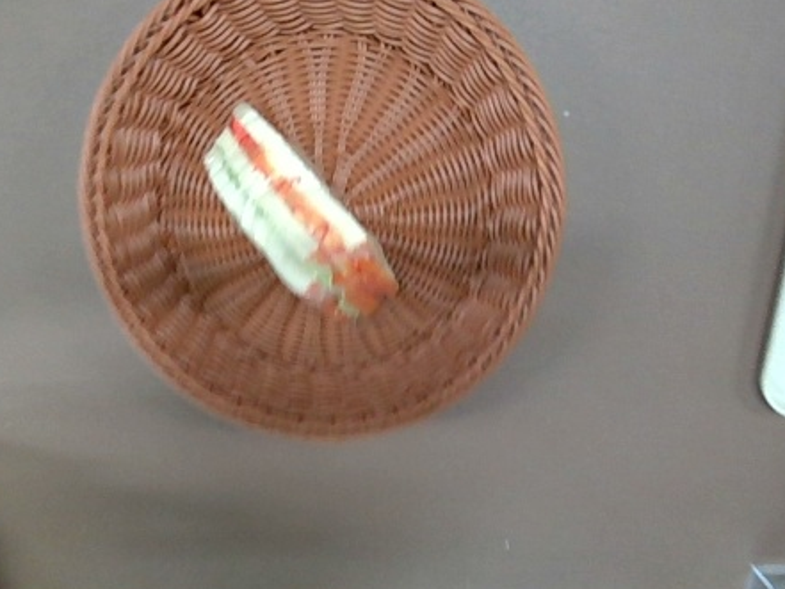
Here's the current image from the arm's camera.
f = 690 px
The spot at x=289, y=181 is 8.5 cm above the work surface.
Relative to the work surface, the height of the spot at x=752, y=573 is 0.0 cm.
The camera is 48.2 cm above the work surface.
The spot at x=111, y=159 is 4.8 cm above the work surface.
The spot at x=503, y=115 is 3.5 cm above the work surface.
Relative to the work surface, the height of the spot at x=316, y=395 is 3.3 cm.
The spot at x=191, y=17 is 4.8 cm above the work surface.
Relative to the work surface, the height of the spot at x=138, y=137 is 3.2 cm.
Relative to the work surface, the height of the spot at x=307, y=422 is 5.3 cm.
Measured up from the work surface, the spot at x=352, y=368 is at 1.5 cm.
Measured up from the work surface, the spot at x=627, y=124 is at 0.0 cm.
